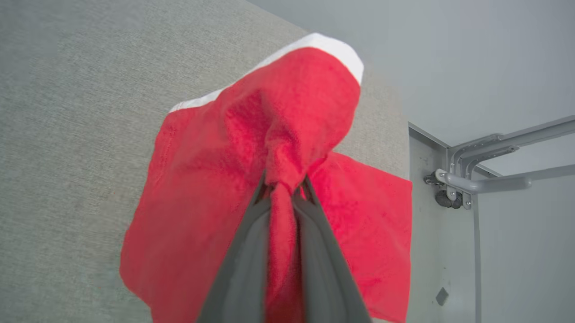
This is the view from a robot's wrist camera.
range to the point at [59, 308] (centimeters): 14.1
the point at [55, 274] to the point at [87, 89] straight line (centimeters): 14.6
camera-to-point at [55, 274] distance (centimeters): 14.4
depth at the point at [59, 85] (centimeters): 17.4
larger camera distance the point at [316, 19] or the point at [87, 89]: point at [316, 19]
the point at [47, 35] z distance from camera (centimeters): 18.2
